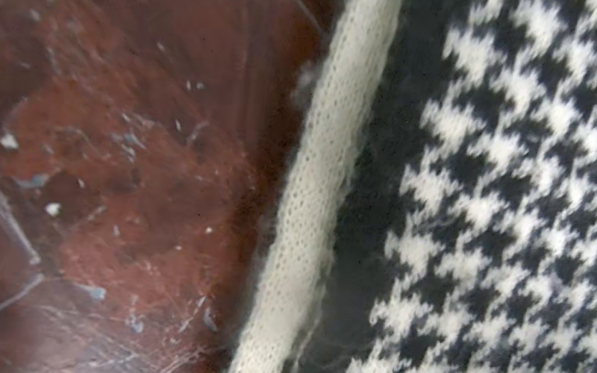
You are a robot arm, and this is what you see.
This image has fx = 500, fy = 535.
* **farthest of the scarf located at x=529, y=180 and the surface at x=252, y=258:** scarf located at x=529, y=180
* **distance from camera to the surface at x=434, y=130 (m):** 0.139
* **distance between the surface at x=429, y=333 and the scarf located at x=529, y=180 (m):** 0.058
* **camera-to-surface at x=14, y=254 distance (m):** 0.109
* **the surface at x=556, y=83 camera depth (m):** 0.161
